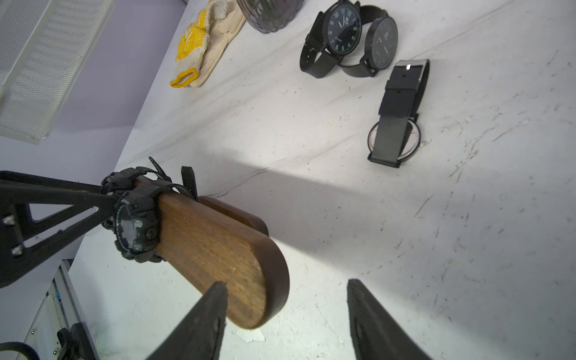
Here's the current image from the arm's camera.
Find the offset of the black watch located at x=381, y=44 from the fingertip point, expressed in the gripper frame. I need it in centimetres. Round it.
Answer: 9 centimetres to the right; 11 centimetres up; 15 centimetres forward
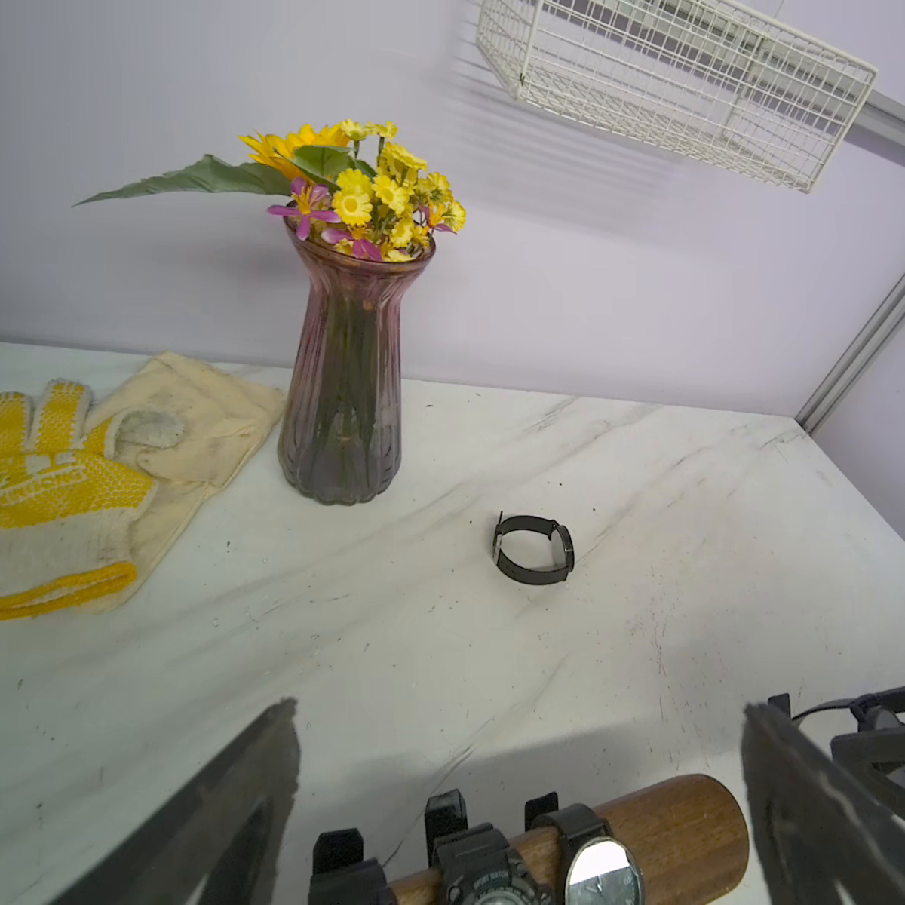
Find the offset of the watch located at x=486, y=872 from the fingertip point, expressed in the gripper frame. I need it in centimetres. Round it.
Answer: 2 centimetres to the left; 15 centimetres down; 5 centimetres forward
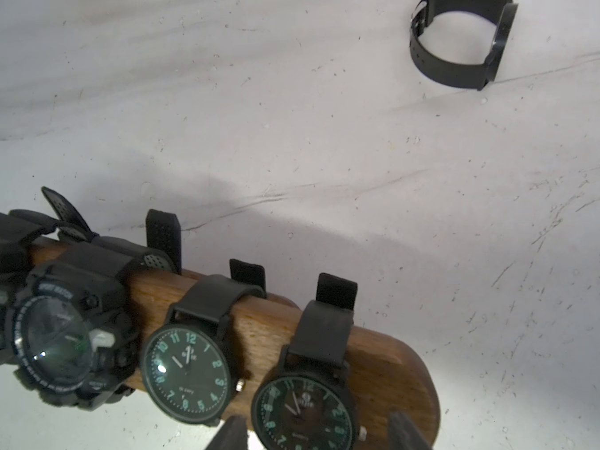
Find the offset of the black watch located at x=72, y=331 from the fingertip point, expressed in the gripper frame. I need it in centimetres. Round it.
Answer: 9 centimetres to the left; 1 centimetre up; 3 centimetres forward
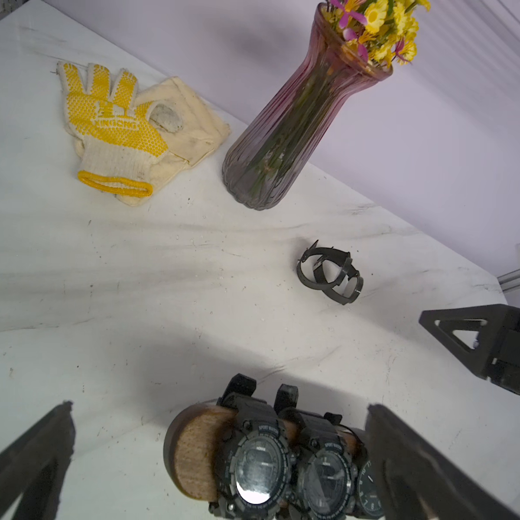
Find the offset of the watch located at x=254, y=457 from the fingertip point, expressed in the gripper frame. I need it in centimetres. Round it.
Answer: 2 centimetres to the right; 10 centimetres down; 5 centimetres forward
